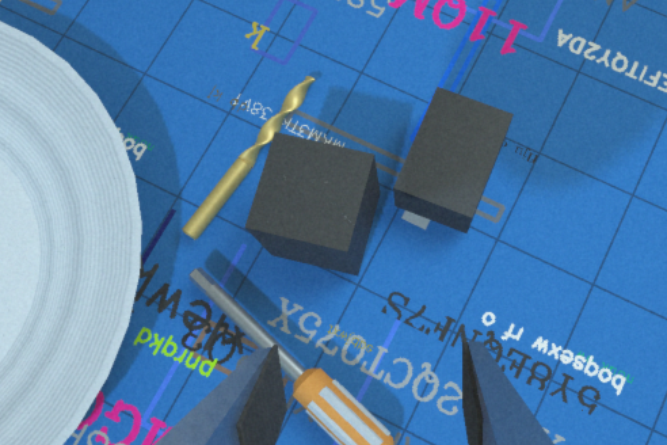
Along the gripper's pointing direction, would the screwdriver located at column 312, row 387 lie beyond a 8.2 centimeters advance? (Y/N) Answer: N.
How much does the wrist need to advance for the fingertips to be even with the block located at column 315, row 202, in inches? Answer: Approx. 3.2 inches.
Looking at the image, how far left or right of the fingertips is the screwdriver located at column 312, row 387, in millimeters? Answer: Left by 27 millimeters.
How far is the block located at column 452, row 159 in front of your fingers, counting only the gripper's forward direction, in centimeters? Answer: Approx. 10.9 centimeters.
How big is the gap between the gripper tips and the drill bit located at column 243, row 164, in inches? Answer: Approx. 5.4 inches.
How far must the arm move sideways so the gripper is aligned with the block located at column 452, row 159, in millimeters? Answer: Right by 25 millimeters.
